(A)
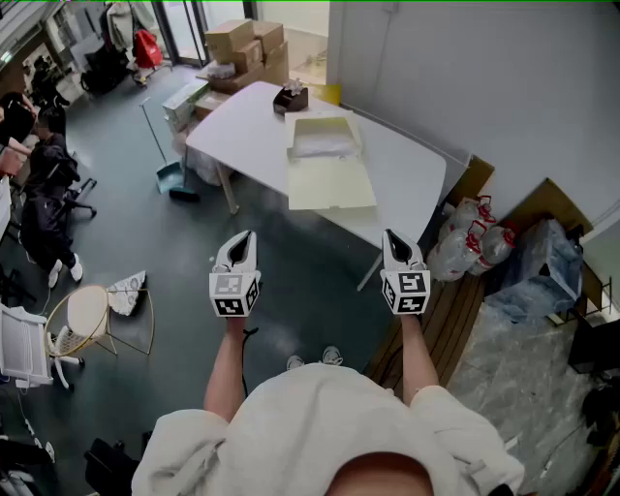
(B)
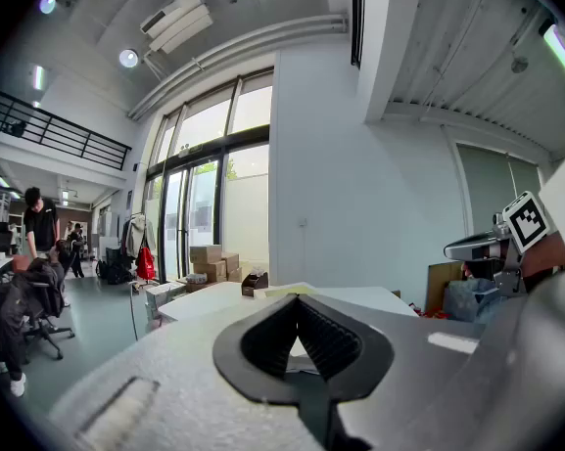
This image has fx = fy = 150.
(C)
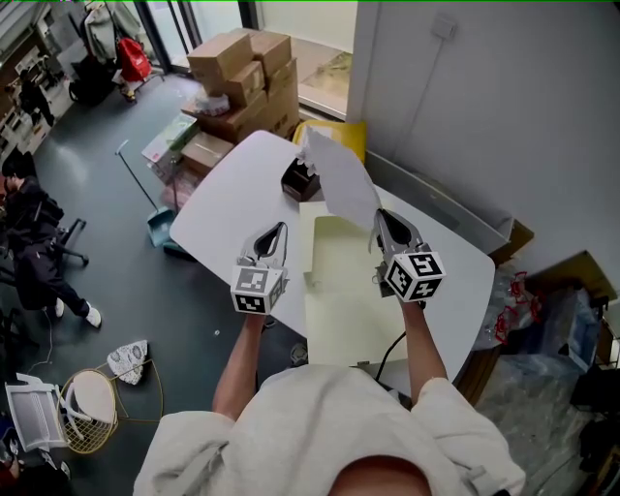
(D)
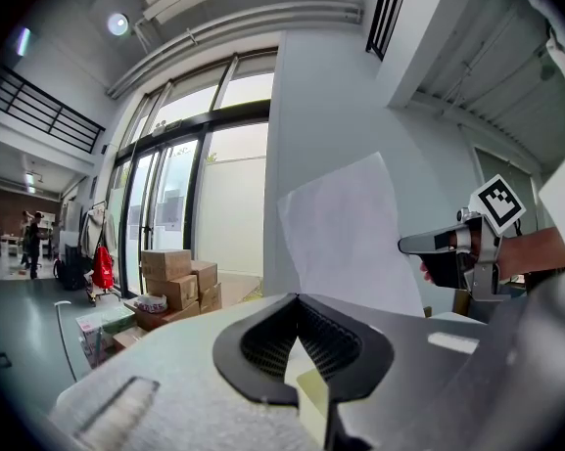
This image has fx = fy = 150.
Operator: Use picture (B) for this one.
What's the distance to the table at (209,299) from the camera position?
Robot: 0.75 meters
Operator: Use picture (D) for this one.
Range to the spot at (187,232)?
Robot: 1.49 meters
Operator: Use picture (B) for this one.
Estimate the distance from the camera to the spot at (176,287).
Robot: 1.14 meters
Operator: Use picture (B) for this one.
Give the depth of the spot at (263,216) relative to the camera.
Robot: 1.96 meters
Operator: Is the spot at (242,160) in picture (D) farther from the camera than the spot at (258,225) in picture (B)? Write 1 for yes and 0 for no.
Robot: 0
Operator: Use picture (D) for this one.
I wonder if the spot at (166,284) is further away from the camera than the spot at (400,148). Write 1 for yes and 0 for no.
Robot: 0
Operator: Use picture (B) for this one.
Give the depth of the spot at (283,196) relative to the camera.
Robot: 1.59 meters
